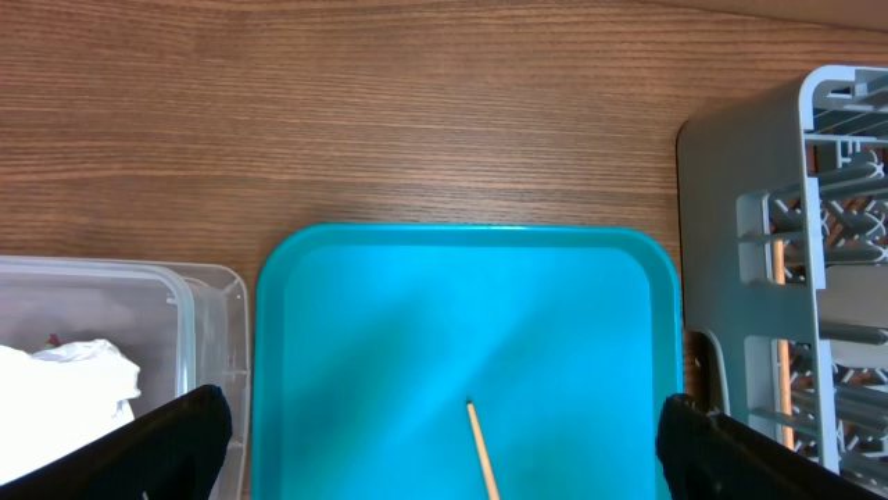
left or right the thin wooden chopstick at column 469, row 404	right
measured depth of the thin wooden chopstick at column 469, row 404	0.32 meters
